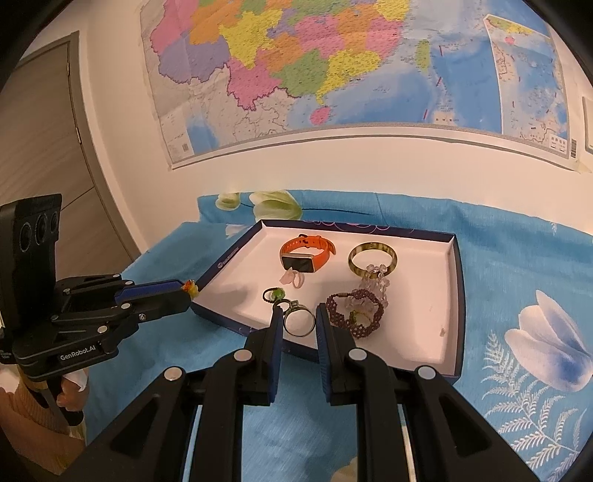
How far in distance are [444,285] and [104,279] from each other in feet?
1.113

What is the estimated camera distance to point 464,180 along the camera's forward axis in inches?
9.79

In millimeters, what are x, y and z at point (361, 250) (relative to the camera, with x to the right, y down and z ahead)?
(84, -8, 289)

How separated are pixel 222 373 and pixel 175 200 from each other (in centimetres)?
75.1

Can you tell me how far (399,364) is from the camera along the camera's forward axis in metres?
0.164

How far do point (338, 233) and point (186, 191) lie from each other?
1.686 feet

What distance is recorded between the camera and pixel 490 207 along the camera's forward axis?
239mm

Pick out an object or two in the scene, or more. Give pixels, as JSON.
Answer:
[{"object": "thin silver ring", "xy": [299, 321]}, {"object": "door", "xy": [41, 148]}]

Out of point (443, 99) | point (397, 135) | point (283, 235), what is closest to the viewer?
point (443, 99)

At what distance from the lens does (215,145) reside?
17.52 inches

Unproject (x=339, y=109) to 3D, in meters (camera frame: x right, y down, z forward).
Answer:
(0.062, -0.219, 0.284)

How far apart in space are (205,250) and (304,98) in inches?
12.32

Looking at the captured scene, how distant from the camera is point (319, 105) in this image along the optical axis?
0.960ft

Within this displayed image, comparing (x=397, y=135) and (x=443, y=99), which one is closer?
(x=443, y=99)

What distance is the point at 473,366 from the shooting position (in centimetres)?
13.6

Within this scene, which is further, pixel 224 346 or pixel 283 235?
pixel 283 235

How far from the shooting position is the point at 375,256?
27.7 cm

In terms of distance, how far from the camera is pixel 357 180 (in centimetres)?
34.4
